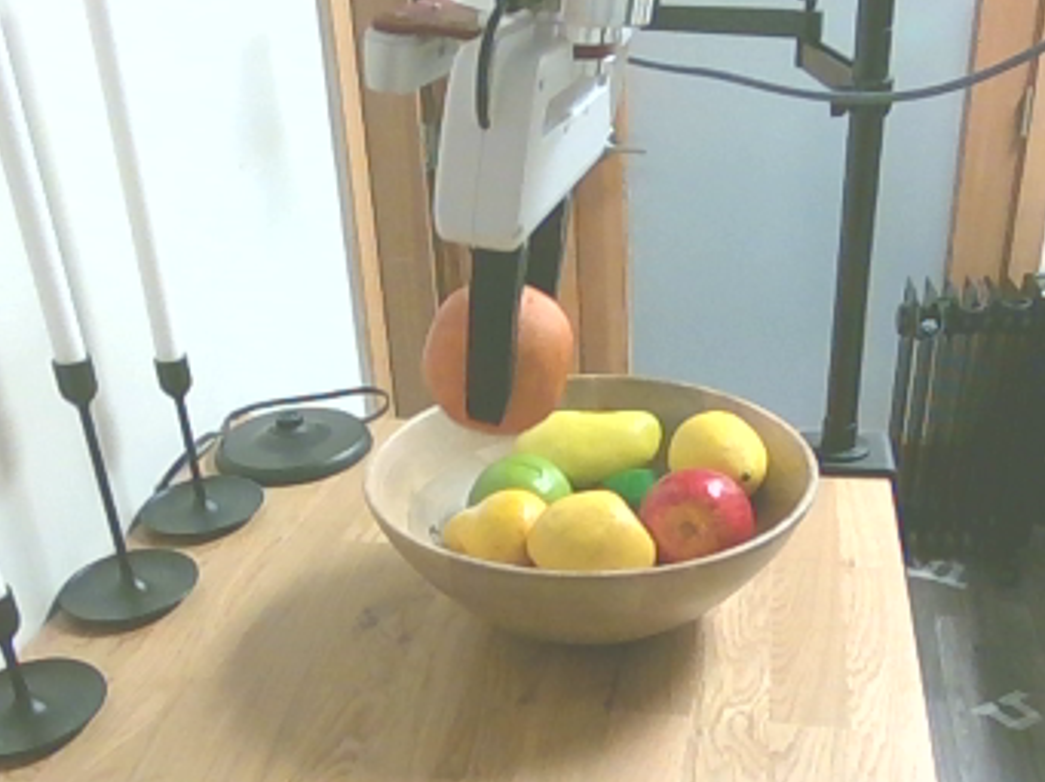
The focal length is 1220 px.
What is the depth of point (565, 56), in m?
0.487
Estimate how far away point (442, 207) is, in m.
0.471
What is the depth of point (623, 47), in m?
0.596
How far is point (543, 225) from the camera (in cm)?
59.9
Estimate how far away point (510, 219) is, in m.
0.467
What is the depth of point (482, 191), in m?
0.464
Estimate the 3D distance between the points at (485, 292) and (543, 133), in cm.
8.0
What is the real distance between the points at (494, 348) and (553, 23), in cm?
14.0
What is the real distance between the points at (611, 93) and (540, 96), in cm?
16.6
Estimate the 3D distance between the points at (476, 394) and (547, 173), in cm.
11.4
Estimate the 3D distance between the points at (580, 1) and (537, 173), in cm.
6.9
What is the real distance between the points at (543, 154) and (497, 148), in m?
0.037
